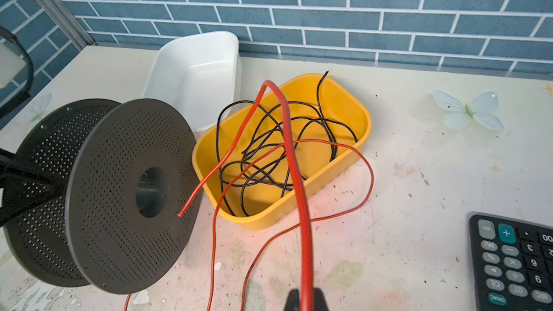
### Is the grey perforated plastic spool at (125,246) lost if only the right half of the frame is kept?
yes

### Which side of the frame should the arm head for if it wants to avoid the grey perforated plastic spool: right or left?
right

